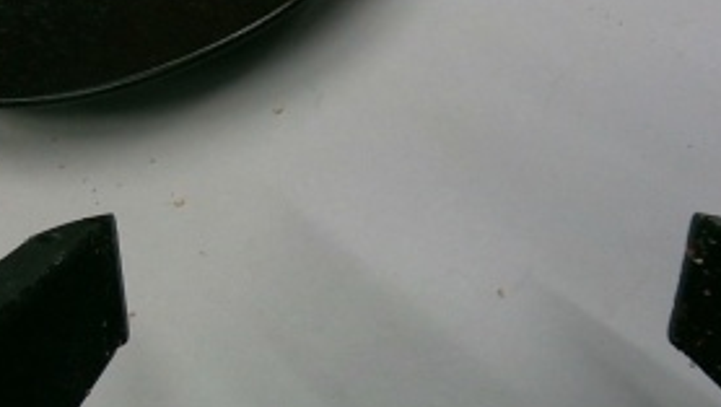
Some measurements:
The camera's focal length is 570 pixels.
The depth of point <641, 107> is 0.15 m.
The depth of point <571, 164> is 0.14 m.
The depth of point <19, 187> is 0.16 m.
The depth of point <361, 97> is 0.16 m.
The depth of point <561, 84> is 0.16 m.
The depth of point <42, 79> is 0.16 m.
